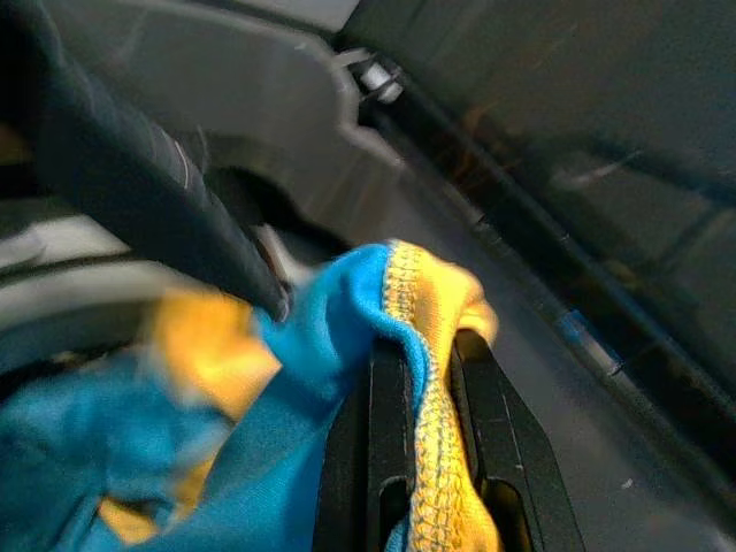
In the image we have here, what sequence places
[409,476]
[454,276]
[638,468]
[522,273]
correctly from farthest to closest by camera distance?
[522,273] > [638,468] > [454,276] > [409,476]

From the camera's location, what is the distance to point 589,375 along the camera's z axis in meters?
0.197

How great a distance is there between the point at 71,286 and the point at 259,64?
16.0cm

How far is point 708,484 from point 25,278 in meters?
0.324

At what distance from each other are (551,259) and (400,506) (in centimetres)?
17.9

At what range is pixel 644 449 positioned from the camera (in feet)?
0.602

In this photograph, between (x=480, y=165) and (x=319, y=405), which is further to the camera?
(x=480, y=165)

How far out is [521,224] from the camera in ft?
0.750

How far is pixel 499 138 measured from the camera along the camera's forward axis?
0.820 feet

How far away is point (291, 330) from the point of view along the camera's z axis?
107 millimetres

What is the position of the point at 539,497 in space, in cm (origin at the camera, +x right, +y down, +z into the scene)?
(2.3, 3.2, 6.4)

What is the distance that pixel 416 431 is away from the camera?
0.072 metres

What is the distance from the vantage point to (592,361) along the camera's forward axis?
199mm

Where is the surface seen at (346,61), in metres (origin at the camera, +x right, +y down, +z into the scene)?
(-0.014, -0.116, 0.261)

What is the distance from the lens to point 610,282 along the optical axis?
211mm

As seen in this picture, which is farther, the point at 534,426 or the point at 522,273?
the point at 522,273

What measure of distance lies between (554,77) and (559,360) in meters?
0.138
